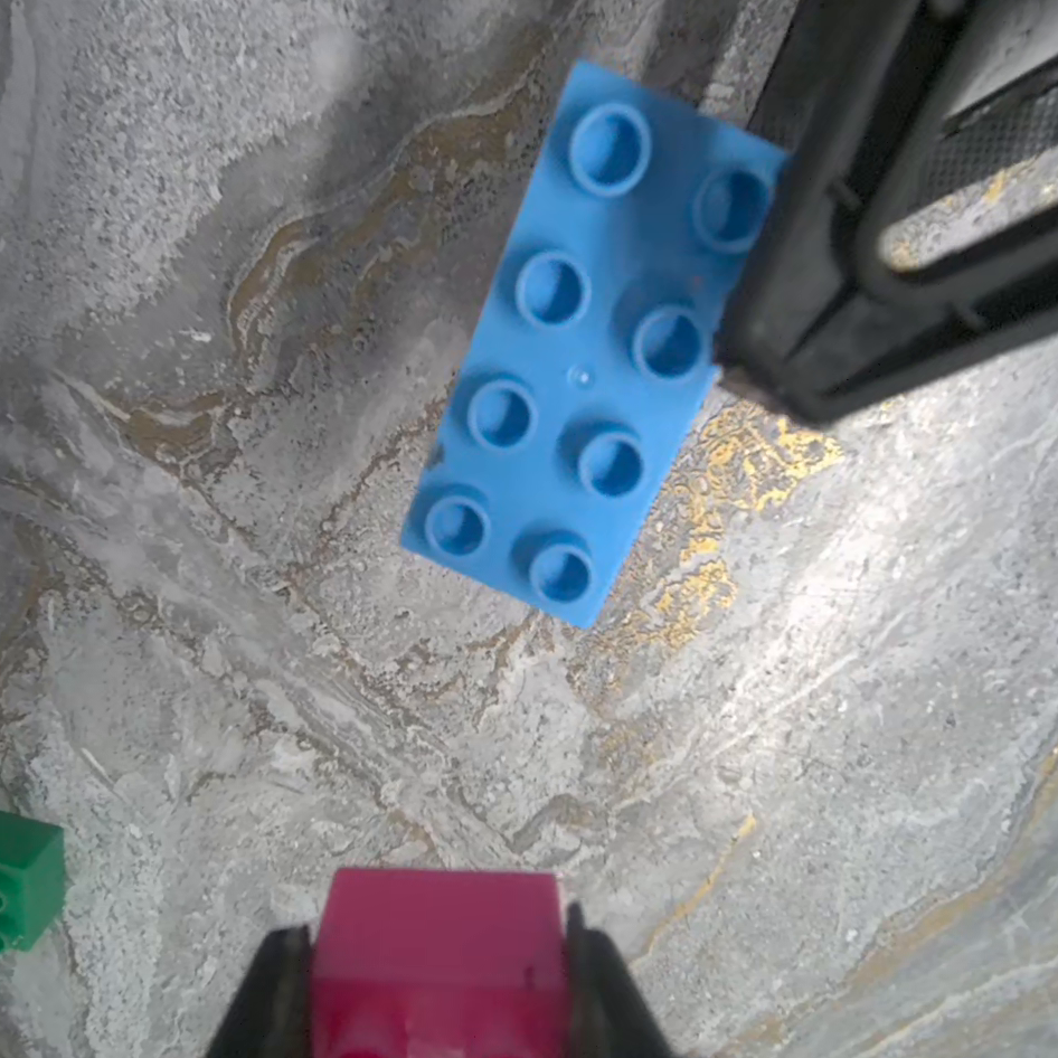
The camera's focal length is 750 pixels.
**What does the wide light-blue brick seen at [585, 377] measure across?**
0.033 meters

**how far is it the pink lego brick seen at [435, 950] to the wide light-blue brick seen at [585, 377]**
0.074 meters

